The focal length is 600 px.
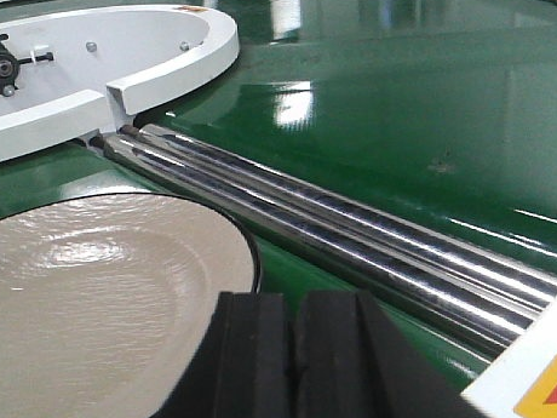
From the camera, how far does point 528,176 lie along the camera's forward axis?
1.504 ft

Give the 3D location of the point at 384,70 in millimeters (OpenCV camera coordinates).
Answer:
(128, -166, 712)

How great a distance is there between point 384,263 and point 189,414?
0.31 m

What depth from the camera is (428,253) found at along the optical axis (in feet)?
1.27

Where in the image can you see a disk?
(47, 322)

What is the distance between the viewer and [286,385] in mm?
91

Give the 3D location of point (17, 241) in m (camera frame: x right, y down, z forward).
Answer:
(-0.171, 0.021, 0.401)

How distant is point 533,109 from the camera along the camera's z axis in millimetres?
569

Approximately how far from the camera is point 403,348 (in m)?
0.10

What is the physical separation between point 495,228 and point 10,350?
31.0 centimetres

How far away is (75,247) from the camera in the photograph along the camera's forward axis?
0.40 m

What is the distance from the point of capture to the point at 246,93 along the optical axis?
2.307ft

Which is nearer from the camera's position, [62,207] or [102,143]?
[62,207]

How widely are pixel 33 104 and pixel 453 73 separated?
73.9 cm

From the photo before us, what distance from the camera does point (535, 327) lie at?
28.3cm

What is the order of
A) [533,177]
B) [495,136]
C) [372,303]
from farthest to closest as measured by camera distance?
[495,136] > [533,177] > [372,303]

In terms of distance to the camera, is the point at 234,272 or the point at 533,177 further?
the point at 533,177
